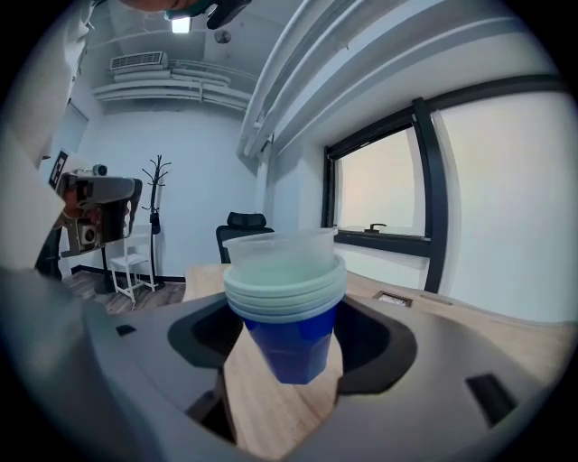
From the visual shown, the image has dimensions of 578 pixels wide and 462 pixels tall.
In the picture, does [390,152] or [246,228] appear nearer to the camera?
[390,152]

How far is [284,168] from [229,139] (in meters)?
1.144

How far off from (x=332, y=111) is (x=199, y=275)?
4.326 feet

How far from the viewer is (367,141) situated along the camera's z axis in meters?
0.870

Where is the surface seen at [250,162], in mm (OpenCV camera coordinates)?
(-592, -1025, 2027)

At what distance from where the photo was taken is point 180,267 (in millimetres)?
1630

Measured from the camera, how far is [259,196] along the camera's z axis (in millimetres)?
1641

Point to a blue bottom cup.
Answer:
(293,347)

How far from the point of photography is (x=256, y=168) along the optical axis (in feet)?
6.816

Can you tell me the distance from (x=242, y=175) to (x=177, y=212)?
109.0 centimetres

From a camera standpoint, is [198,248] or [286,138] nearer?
[286,138]

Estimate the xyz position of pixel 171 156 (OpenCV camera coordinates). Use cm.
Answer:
(-166.3, -100.9, 147.2)

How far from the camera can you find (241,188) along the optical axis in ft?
6.529

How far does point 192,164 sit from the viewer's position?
5.369 ft

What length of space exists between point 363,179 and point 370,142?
0.973 feet

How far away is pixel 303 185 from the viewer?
1.186 metres

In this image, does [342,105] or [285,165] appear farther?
[285,165]

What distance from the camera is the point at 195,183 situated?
1680 mm
